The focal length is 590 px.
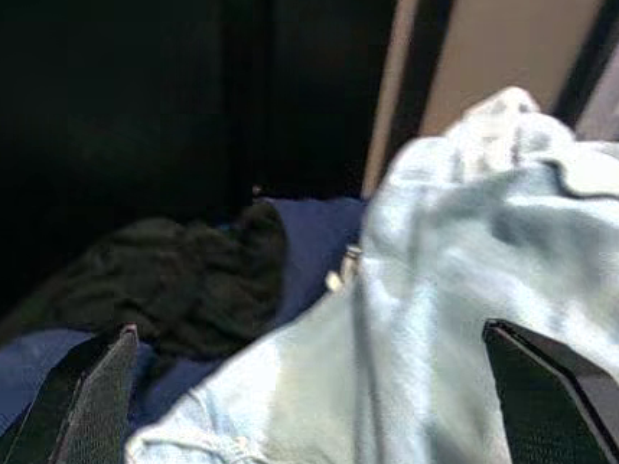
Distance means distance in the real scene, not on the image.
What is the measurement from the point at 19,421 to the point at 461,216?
0.15 meters

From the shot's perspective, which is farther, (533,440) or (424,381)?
(424,381)

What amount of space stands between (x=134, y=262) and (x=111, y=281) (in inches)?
0.66

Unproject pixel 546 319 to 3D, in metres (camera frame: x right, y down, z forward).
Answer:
(0.059, 0.022, 0.151)

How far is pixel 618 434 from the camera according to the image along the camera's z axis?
80 millimetres

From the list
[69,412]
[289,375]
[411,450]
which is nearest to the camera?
[69,412]

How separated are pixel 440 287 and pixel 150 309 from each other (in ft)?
0.51

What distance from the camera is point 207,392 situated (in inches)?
9.02

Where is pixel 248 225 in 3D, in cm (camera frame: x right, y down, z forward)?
(-3.4, -0.4, 32.5)

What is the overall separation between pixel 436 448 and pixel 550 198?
3.05 inches

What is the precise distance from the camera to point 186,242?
1.017 feet

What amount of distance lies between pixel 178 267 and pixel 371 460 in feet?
0.55

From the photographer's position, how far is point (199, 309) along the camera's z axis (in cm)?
29.0

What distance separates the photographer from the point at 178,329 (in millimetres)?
280

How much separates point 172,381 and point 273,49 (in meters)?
0.22

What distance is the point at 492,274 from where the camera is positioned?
170mm

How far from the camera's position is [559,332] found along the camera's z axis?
146 millimetres

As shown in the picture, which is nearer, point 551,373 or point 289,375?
point 551,373

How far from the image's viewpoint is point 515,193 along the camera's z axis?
181mm

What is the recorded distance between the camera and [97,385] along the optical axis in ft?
0.29

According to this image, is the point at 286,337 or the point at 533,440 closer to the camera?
the point at 533,440

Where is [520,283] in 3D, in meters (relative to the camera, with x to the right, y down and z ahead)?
(0.056, 0.014, 0.163)

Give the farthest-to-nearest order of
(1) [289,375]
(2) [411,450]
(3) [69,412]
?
(1) [289,375] → (2) [411,450] → (3) [69,412]
